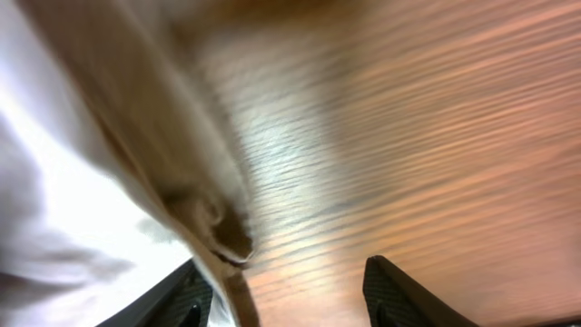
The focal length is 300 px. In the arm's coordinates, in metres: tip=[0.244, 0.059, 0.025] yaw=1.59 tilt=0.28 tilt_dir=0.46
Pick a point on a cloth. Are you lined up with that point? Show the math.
Cloth: pixel (110, 108)
Going straight down, the gripper lands at: (277, 191)
Offset right in the picture ≈ -0.052 m
Offset up in the picture ≈ 0.041 m
Picture right, in the arm's axes = (cos(yaw), sin(yaw)) = (cos(1.59), sin(1.59)) = (-0.019, 1.000)
Picture up, in the arm's axes = (-sin(yaw), cos(yaw)) = (-1.000, -0.019)
Move = offset right * picture right + offset up * picture up = -0.052 * (-0.019, 1.000) + 0.041 * (-1.000, -0.019) = (-0.040, -0.053) m
New position = tip + move = (0.244, 0.059) + (-0.040, -0.053) = (0.204, 0.006) m
Distance to move = sqrt((-0.040)^2 + (-0.053)^2) = 0.066 m
Lined up (within 0.02 m)? 0.066 >= 0.02, so no
